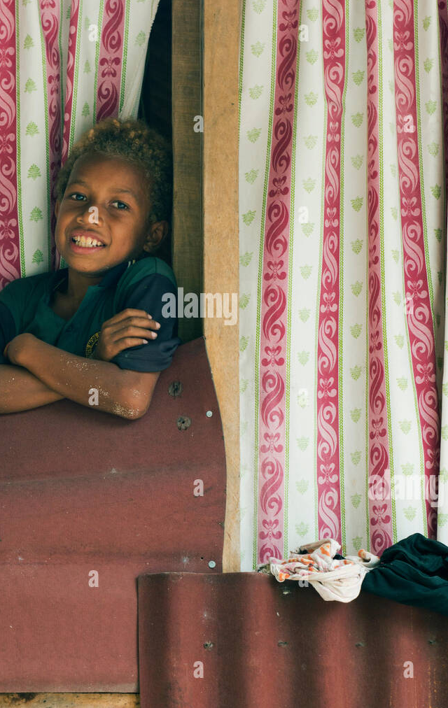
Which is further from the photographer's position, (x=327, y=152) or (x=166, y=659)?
(x=327, y=152)

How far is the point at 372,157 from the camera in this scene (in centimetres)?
292

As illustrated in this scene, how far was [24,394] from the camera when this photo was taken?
2663mm

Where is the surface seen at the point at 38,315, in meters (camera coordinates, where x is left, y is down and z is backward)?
(0.53, -0.11, -2.85)

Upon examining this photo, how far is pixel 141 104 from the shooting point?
11.1ft

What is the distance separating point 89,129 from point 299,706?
1.70 m

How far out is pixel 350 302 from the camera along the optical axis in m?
2.94

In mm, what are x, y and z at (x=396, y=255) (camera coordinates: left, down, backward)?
(-502, -287, -2904)

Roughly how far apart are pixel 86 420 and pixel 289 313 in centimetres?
68

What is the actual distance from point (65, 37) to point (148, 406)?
1.16 meters

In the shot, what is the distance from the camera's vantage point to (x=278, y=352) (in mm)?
2892

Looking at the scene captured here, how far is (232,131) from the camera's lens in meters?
2.77

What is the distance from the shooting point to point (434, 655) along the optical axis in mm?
2559

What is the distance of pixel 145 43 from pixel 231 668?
179cm

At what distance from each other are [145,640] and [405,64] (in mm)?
1825

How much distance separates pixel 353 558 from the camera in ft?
8.71

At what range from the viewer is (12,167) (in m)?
2.94

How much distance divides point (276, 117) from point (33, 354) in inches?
39.6

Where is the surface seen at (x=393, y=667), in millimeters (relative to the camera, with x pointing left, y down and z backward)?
(-429, 796, -2545)
